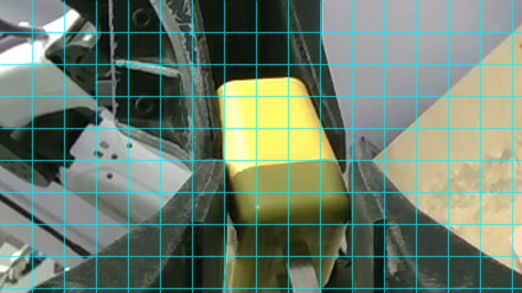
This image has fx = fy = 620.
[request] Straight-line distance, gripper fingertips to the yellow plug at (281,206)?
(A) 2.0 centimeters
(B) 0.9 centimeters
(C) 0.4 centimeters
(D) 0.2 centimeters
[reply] (A)
